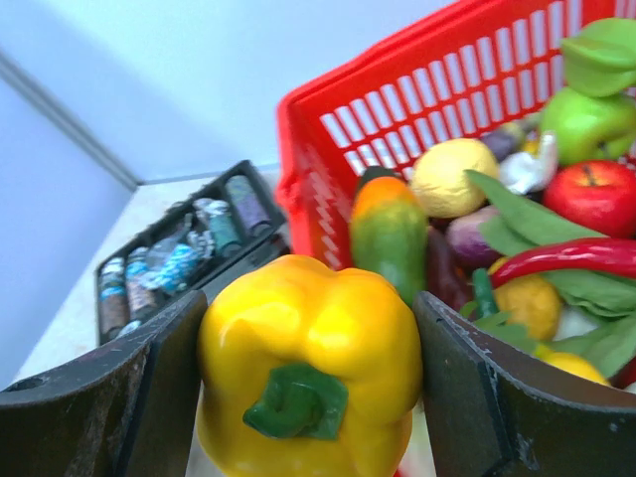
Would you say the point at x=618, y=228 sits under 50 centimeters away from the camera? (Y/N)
Y
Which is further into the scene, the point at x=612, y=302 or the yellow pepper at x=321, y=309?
The point at x=612, y=302
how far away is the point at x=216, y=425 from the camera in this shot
About 12.5 centimeters
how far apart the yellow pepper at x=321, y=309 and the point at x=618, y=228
About 31.7 centimeters
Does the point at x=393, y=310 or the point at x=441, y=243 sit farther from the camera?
The point at x=441, y=243
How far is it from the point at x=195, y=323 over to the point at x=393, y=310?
About 5.8 centimeters
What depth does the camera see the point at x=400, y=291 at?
About 31.7 centimeters
